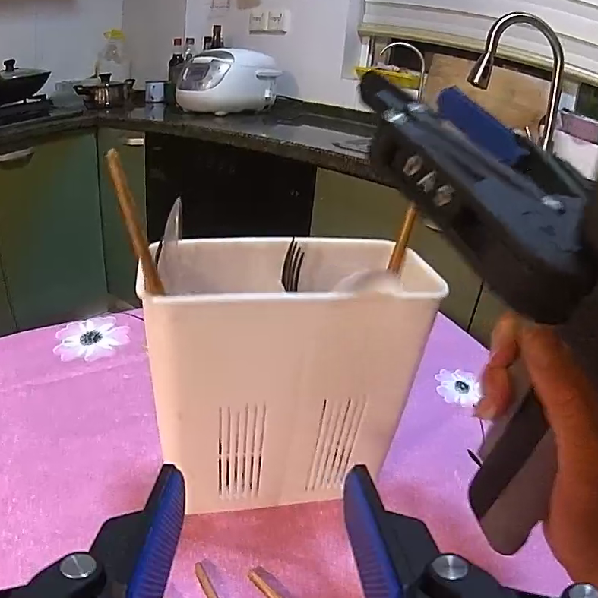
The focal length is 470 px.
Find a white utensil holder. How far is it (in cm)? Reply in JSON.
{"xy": [277, 391], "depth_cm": 22.5}
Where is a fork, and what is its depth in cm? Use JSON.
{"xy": [290, 275], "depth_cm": 23.8}
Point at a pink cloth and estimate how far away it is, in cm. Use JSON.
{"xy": [11, 450], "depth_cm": 30.9}
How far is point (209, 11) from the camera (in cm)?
148.3
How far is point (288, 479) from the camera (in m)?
0.273
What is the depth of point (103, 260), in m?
1.677
